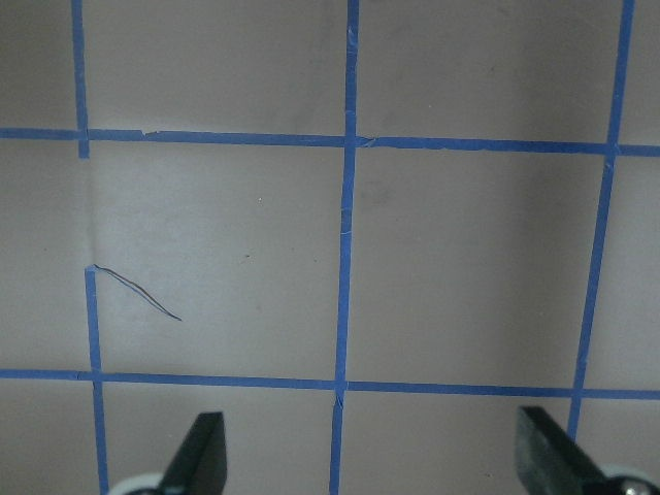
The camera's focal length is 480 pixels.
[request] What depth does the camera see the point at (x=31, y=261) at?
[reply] ~46.0 centimetres
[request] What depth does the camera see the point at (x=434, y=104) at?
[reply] ~42.9 centimetres
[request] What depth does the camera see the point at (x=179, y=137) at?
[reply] ~43.7 centimetres
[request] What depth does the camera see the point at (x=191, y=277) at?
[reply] ~46.1 centimetres
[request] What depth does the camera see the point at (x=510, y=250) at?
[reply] ~45.2 centimetres
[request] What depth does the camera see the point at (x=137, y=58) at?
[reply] ~42.4 centimetres
